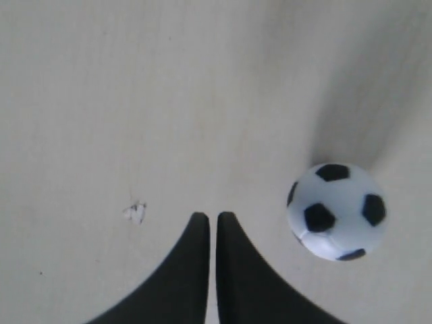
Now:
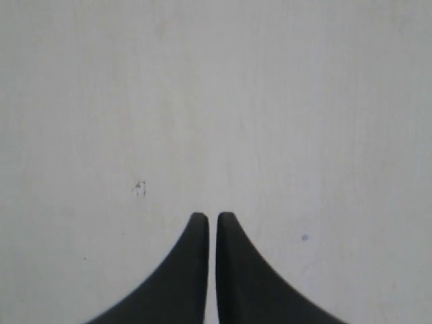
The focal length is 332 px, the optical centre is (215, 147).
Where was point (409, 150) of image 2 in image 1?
out of view
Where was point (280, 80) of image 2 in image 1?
[424, 119]
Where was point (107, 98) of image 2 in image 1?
[119, 62]
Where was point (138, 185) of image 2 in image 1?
[135, 207]
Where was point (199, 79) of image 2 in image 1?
[281, 75]
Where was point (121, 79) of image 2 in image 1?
[148, 36]
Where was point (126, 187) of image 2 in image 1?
[119, 203]
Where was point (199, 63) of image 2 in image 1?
[291, 47]
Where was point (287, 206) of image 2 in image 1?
[350, 305]
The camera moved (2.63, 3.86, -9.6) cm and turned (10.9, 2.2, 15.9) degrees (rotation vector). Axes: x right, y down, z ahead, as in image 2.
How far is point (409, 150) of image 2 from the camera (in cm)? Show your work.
Match in image 1: out of view, so can't triangulate
Depth ≈ 22.7 cm
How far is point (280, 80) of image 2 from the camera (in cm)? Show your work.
Match in image 1: (424, 119)
Lens distortion: small
With the camera's turn undone = (424, 119) rotated by (-10.9, -2.2, -15.9) degrees = (398, 129)
Disparity in x = 398 − 280 = 118 px
Pixels from centre = 398 − 215 = 183 px
Depth = (focal length × move right − pixels from centre × move ahead) ÷ disparity = (332 × 2.63 − 183 × (-9.6)) ÷ 118 = (873.16 − (-1756.8)) ÷ 118 = 2629.96 ÷ 118 = 22.3 cm
